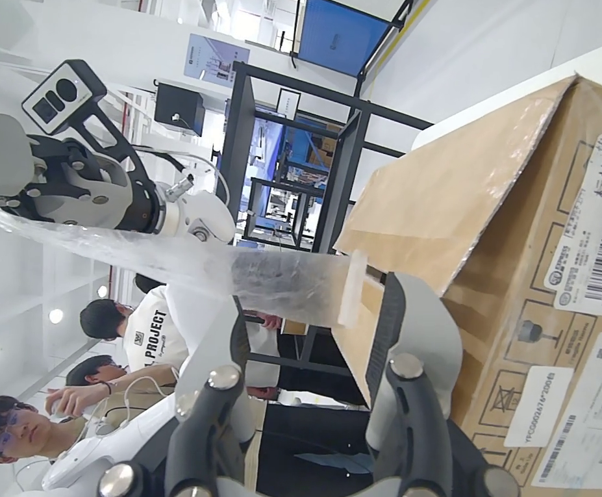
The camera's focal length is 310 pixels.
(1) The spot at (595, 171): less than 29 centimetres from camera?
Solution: yep
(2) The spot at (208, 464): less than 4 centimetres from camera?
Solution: nope
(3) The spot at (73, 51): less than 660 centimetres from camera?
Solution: yep
